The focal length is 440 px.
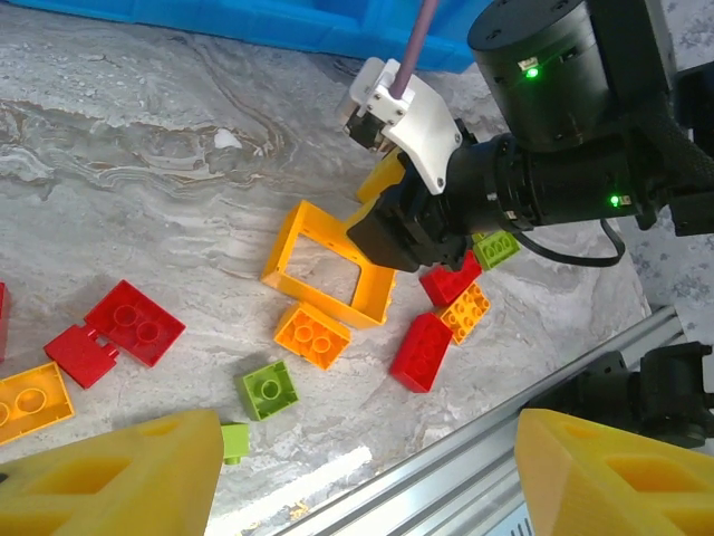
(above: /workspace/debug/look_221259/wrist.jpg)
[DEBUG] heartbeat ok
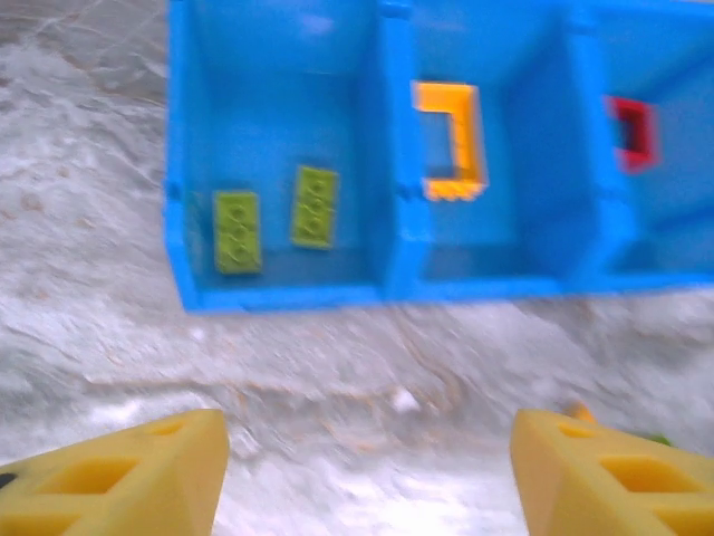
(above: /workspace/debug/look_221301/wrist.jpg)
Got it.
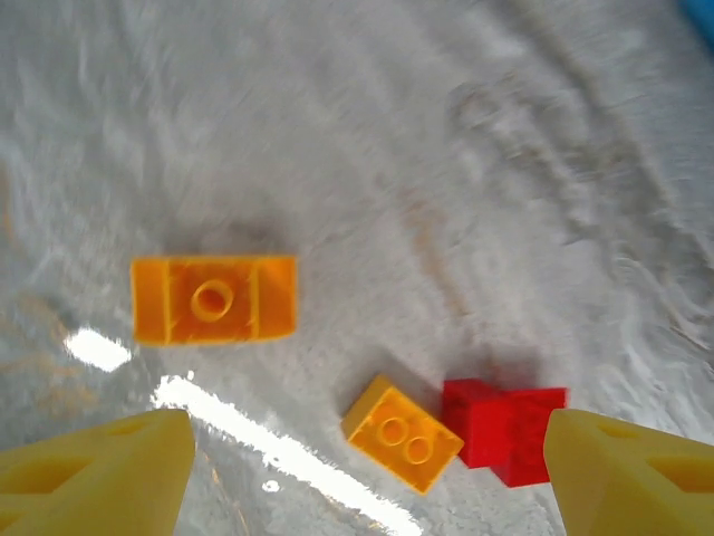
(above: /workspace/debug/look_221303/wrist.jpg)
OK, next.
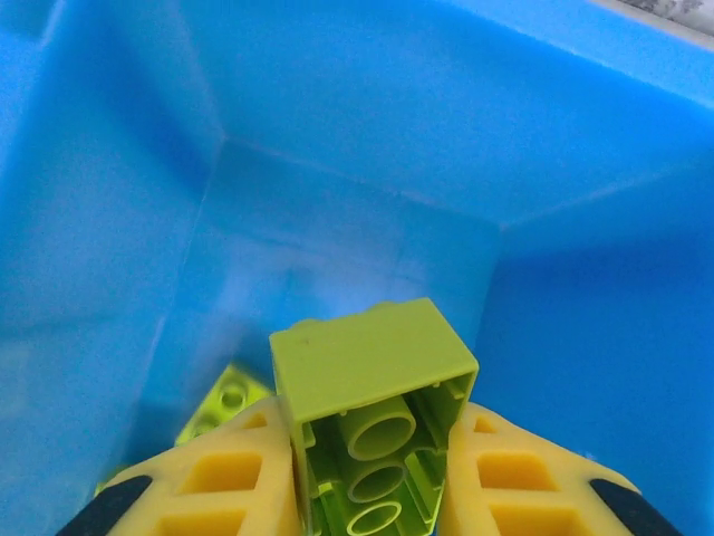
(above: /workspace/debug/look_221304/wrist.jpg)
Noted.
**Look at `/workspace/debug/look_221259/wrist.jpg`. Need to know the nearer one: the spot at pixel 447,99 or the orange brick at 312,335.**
orange brick at 312,335

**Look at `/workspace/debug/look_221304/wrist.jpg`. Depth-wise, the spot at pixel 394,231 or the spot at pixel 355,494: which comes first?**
spot at pixel 355,494

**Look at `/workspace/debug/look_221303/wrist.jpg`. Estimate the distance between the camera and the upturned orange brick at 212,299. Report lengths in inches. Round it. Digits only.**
6

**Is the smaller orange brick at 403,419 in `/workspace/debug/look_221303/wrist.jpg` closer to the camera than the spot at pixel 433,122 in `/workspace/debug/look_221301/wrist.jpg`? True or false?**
true

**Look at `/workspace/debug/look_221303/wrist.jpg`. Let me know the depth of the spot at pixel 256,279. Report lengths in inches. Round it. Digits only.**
6

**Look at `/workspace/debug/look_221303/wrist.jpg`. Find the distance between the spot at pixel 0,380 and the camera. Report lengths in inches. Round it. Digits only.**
7

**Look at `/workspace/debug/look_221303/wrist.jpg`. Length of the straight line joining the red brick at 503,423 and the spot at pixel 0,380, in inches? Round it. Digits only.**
9

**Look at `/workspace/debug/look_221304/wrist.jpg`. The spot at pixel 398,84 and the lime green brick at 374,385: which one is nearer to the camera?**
lime green brick at 374,385

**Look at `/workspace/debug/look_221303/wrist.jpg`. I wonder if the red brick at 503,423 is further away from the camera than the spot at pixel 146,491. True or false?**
true

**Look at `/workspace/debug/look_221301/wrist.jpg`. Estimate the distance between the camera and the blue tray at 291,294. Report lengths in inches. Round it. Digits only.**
12

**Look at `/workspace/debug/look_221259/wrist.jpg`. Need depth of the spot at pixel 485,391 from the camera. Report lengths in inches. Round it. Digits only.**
17

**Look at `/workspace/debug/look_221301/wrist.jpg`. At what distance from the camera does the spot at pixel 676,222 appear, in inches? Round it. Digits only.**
16

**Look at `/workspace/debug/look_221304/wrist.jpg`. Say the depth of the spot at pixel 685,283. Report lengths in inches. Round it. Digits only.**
4

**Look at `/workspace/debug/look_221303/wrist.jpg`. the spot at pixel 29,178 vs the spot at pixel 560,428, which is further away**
spot at pixel 29,178

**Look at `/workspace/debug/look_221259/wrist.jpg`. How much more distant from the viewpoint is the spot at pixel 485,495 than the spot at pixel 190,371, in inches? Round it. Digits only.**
4

